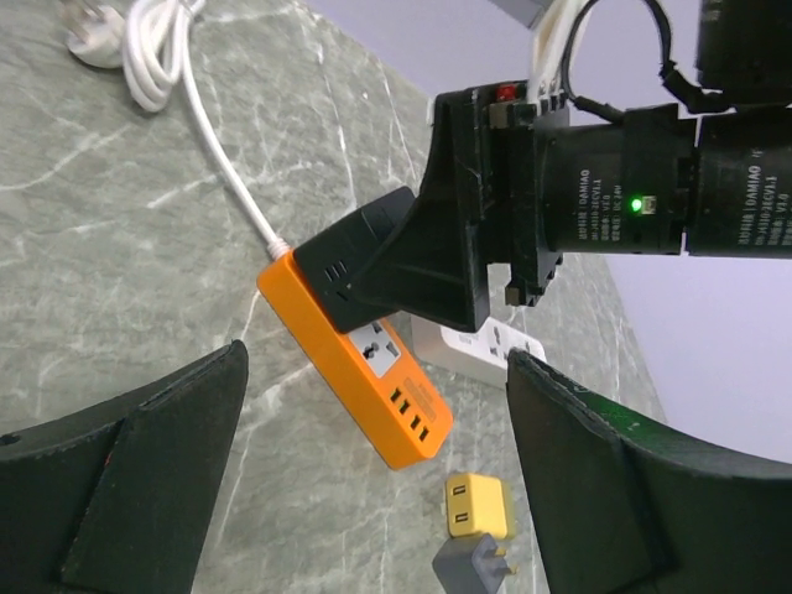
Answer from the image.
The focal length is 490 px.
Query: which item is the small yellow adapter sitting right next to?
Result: The yellow adapter is right next to a dark grey plug adapter.
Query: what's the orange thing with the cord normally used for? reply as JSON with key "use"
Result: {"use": "powering or charging several devices from one wall outlet"}
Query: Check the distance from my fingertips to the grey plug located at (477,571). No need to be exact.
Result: 21 centimeters
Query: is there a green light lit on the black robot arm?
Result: Yes, a small green light is lit on the arm.
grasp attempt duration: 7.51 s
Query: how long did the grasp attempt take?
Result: 7.51 s
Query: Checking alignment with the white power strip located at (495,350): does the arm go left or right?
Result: Right
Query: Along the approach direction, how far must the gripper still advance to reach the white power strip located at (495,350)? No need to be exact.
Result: 15 centimeters
